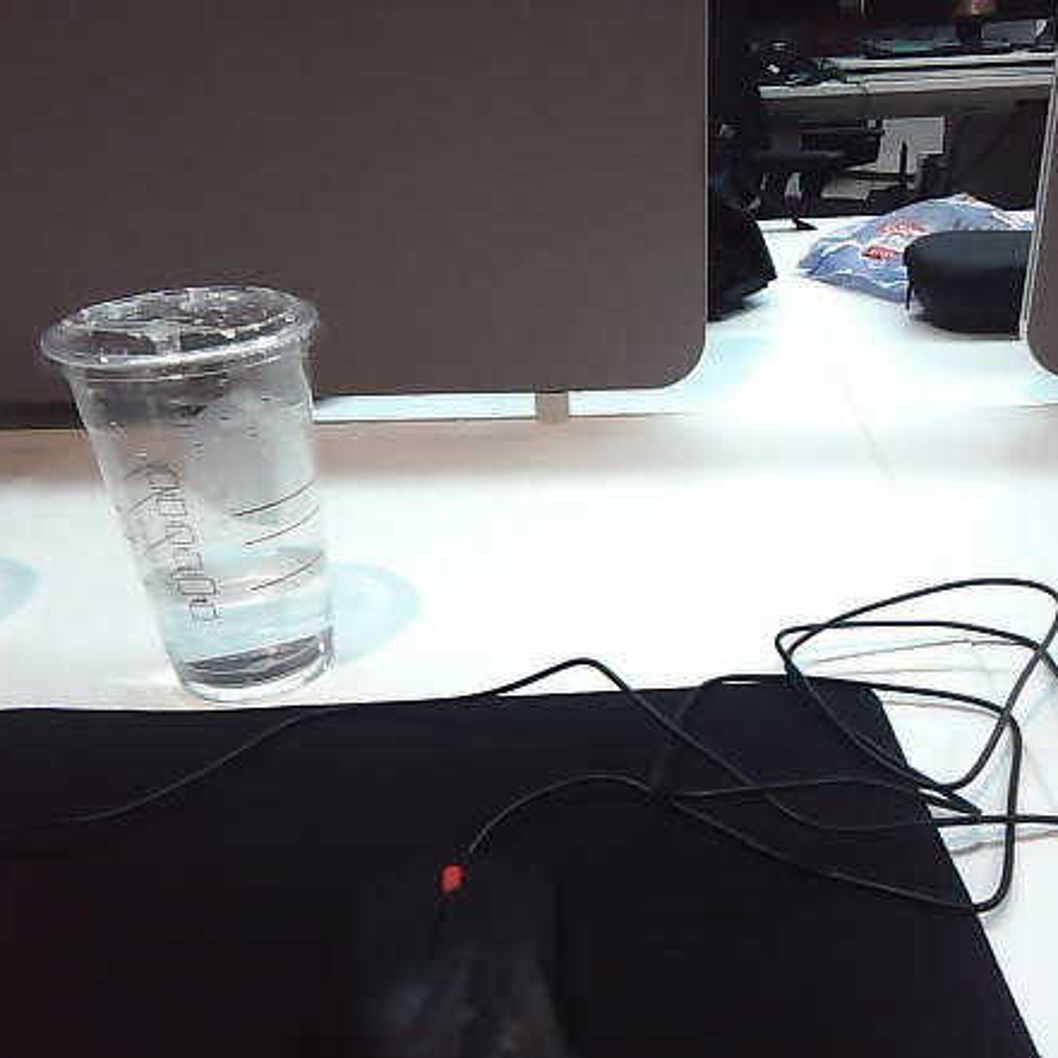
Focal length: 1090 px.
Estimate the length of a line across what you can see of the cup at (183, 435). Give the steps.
Actual size ≈ 15.7 cm
Edges: (176, 290), (197, 693)
Size in the image = √((197 - 176)² + (693 - 290)²) = 404 px
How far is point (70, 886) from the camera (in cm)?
33.8
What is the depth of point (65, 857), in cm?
34.9
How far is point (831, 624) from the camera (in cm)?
46.4
